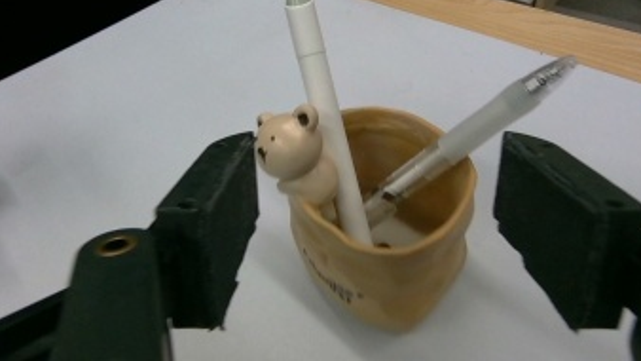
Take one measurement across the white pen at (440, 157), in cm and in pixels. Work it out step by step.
Real size ≈ 10.0 cm
Endpoints: (366, 213), (574, 57)
Size in the image = √((574 − 366)² + (213 − 57)²) = 260 px
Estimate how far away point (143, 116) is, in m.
0.337
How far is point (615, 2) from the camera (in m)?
1.413
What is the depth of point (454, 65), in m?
0.326
